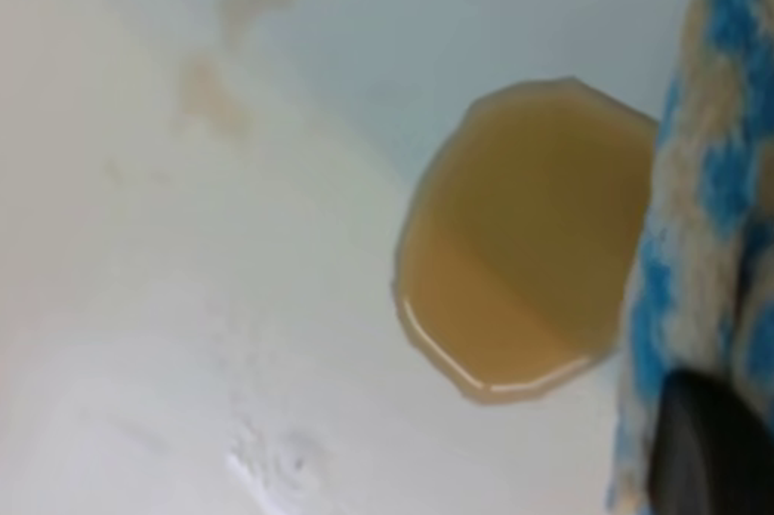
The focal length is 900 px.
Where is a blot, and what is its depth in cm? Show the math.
Location: (515, 252)
Edge pixels: (481, 402), (556, 82)
Size in pixels = √((556 - 481)² + (402 - 82)²) = 329 px
True size ≈ 6.5 cm
Distance = focal length · true size / size in pixels = 900 · 6.5 / 329 = 17.8 cm
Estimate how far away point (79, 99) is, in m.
0.21
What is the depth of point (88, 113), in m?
0.21
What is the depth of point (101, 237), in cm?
21.2
